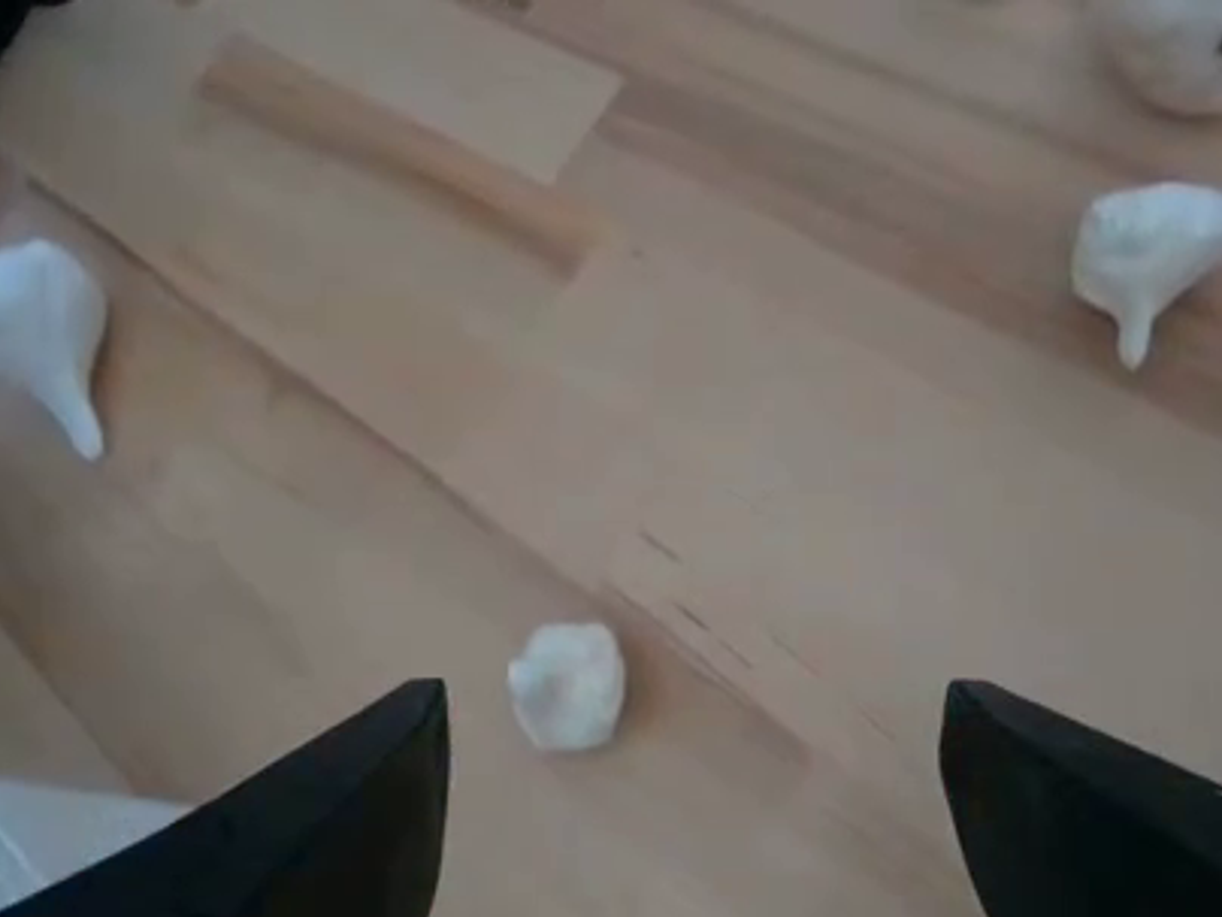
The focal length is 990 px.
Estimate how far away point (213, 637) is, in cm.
31.4
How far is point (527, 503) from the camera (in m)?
0.28
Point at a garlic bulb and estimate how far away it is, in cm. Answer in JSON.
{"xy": [1159, 231], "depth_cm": 20.6}
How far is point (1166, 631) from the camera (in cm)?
21.2
